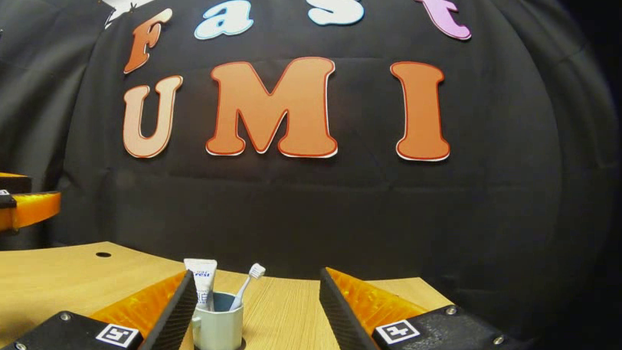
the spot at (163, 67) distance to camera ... 0.687 m
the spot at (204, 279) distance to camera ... 0.270 m
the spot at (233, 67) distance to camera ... 0.644 m
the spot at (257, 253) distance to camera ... 0.655 m
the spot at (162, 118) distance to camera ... 0.683 m
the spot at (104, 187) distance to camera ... 0.717 m
